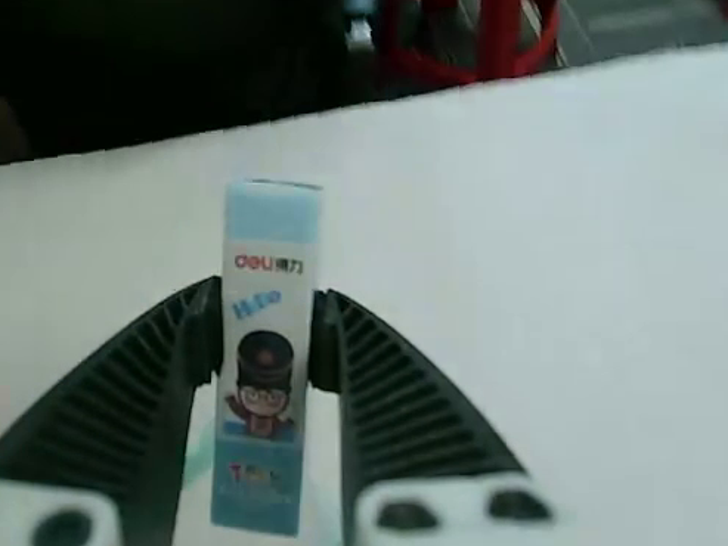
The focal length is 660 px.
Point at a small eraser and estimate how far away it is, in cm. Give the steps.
Pixel: (272, 217)
Edges: (225, 354), (308, 360)
Span in the image = √((308 − 225)² + (360 − 354)²) = 83 px
Actual span ≈ 1.7 cm
Depth = focal length × actual span ÷ span in the image = 660 × 1.7 ÷ 83 = 13.5 cm
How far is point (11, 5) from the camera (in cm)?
56.3
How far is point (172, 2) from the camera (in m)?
0.59
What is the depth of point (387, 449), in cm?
9.1
